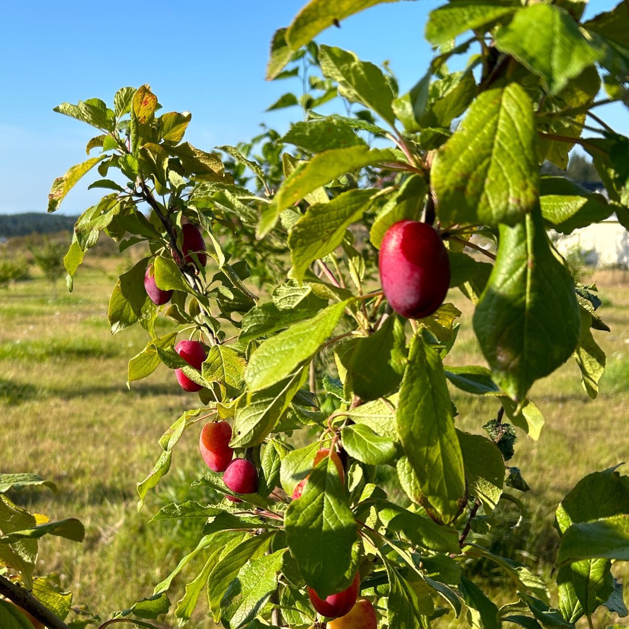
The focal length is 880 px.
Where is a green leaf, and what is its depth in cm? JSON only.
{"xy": [527, 309], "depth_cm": 34.5}
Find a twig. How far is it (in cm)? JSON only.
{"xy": [469, 245], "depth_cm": 44.6}
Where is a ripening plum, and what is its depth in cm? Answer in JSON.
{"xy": [414, 269], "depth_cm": 37.5}
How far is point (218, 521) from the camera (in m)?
0.588
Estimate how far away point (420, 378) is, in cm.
40.3
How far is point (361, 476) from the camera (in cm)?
54.1
